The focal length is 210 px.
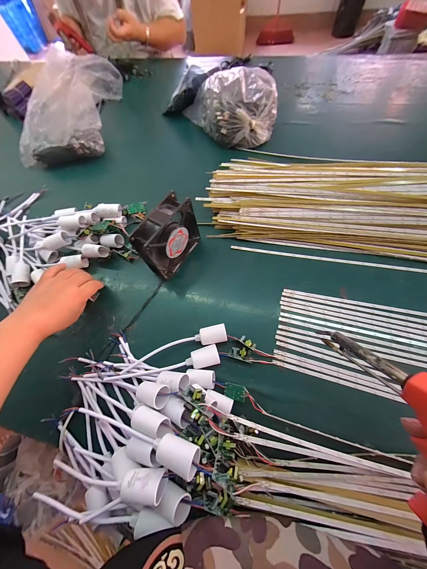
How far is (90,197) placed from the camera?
665mm

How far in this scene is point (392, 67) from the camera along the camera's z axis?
644 millimetres

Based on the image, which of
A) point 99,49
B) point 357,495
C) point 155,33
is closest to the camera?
point 357,495

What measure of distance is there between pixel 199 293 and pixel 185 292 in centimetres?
2.9

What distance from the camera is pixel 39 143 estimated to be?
0.565 meters

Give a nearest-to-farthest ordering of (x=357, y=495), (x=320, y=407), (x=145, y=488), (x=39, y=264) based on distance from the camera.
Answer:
(x=145, y=488) < (x=357, y=495) < (x=320, y=407) < (x=39, y=264)

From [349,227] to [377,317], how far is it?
179 mm

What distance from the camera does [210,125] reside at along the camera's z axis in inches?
22.01

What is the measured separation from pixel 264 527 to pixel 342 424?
0.562 feet

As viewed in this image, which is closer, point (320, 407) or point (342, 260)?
point (320, 407)

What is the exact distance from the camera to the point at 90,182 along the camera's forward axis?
65.8 centimetres

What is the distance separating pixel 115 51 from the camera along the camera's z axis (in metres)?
0.896

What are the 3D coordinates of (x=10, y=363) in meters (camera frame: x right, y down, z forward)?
(-0.270, 0.104, 0.277)

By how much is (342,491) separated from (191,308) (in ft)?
1.057

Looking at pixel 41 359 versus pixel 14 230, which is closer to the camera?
pixel 41 359

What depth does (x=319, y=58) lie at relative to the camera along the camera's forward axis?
29.11 inches

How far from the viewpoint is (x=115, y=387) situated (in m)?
0.350

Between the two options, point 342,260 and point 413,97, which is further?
point 413,97

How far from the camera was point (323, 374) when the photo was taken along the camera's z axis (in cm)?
33.0

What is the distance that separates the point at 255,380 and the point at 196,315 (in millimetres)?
150

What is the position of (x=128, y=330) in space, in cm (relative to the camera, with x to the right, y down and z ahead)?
(-15.8, 8.5, 39.1)

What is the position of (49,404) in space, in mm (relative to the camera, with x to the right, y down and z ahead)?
(-273, 199, 348)

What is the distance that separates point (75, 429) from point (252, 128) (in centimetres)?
72.5
